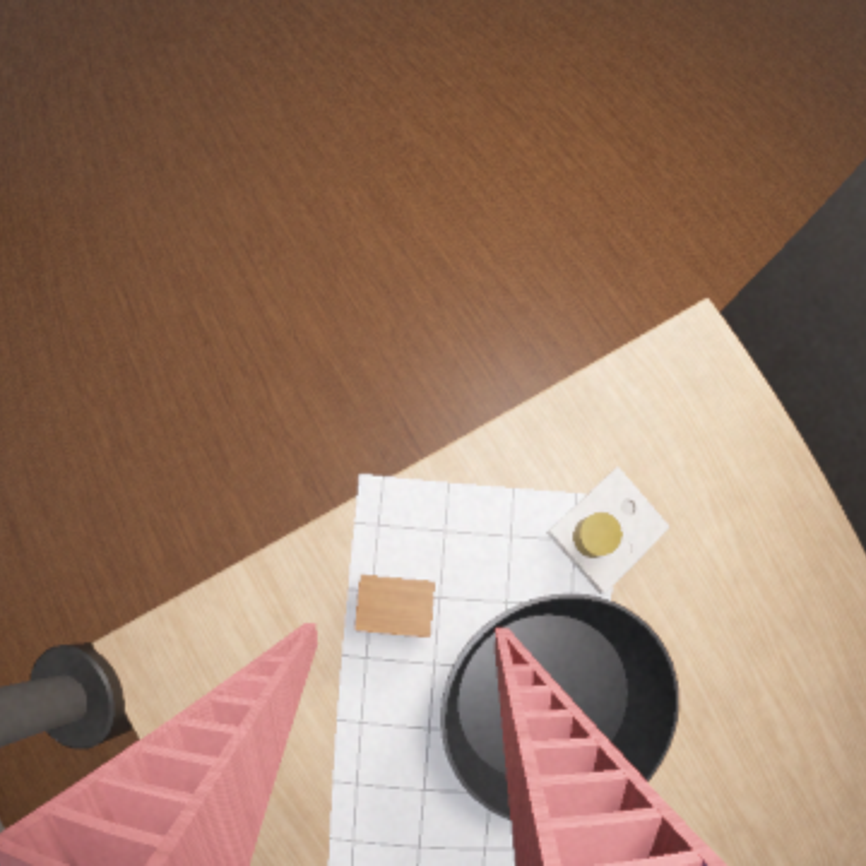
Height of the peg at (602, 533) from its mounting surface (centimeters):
2.2
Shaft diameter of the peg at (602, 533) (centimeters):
3.3
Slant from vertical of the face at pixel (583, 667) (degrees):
90
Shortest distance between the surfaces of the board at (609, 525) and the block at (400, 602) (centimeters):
9.7
